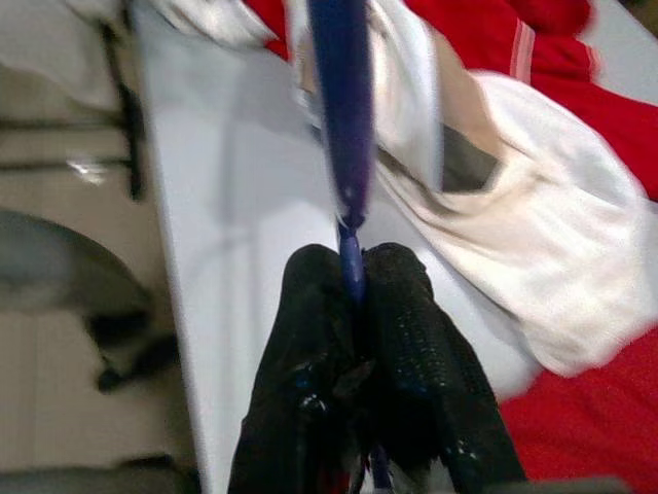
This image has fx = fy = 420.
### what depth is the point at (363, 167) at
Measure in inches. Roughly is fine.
3 in.

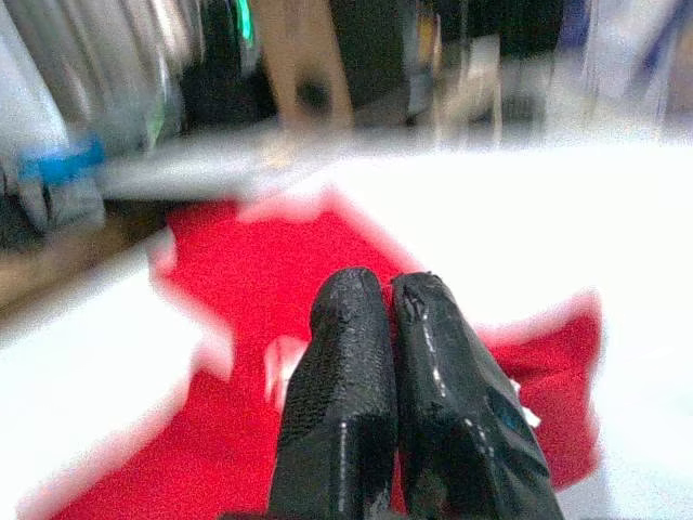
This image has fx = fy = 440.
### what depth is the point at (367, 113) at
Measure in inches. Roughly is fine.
36 in.

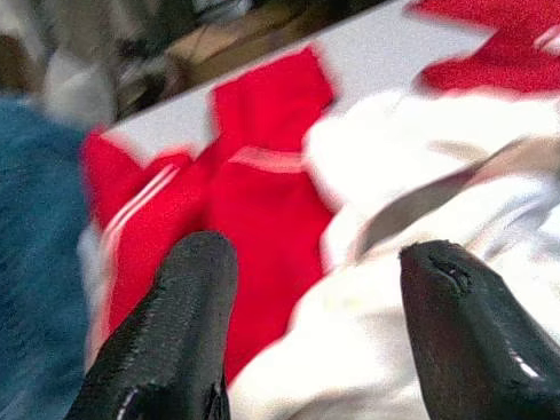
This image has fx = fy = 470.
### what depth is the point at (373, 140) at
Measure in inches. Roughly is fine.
15 in.

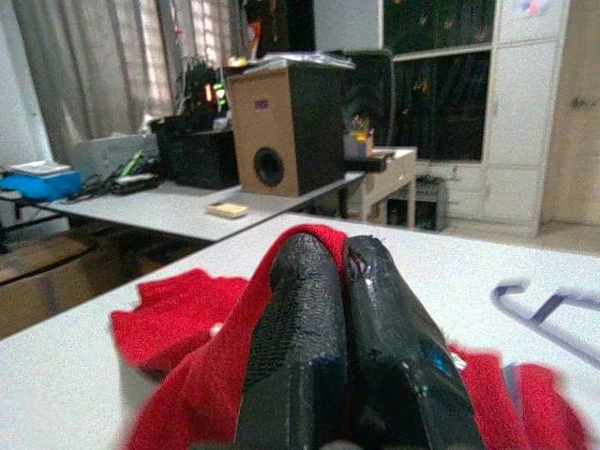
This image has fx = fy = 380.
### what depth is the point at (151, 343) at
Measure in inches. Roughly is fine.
16 in.

